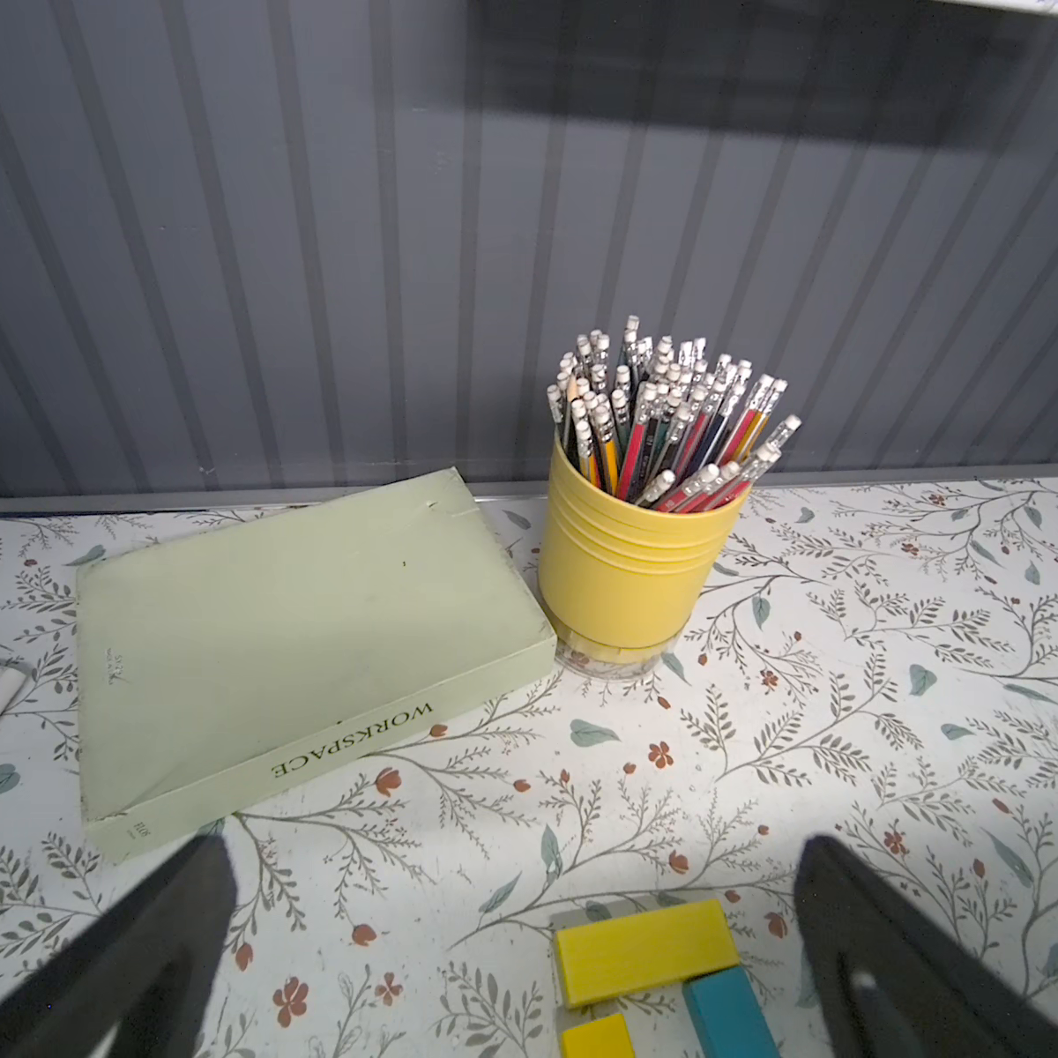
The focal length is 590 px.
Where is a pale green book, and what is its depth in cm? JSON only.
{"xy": [307, 622], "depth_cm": 37.9}
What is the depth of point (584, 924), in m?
0.314
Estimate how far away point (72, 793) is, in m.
0.336
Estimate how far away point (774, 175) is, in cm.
43.7
